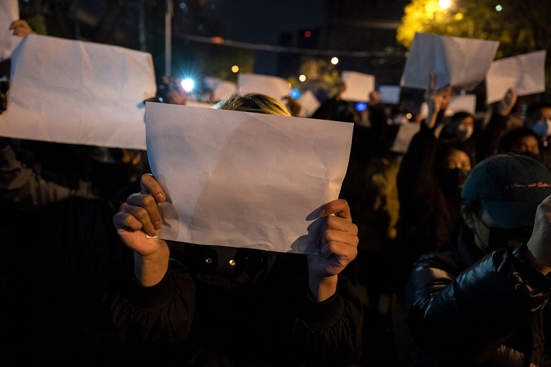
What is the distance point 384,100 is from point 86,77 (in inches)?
267

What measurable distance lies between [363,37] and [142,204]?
35.9 m

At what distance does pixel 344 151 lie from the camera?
1.10 m

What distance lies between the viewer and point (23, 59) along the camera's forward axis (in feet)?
6.47

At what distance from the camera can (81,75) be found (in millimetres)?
2098

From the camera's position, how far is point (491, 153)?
3611 millimetres

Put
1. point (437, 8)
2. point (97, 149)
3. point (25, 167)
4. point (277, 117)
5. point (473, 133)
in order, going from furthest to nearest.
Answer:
1. point (437, 8)
2. point (473, 133)
3. point (97, 149)
4. point (25, 167)
5. point (277, 117)

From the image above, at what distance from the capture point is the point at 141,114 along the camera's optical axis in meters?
2.25

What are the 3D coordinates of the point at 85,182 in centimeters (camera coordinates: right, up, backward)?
(-134, 1, -236)

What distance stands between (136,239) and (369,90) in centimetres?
649

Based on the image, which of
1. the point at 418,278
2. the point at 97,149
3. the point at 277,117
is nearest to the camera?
the point at 277,117

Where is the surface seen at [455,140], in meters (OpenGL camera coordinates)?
(1.94, 0.47, -3.60)

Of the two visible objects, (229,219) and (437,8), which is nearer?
(229,219)

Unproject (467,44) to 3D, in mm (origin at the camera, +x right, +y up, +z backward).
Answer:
(1596, 1156, -2791)

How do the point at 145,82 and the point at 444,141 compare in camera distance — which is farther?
the point at 444,141

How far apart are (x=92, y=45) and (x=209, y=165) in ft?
5.18

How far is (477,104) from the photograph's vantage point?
16.1 m

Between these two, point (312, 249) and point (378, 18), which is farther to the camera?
point (378, 18)

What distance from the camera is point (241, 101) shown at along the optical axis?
159cm

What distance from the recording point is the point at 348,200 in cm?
448

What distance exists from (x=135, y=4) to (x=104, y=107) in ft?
90.1

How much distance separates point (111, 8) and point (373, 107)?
1302 cm

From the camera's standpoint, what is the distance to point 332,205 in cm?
115
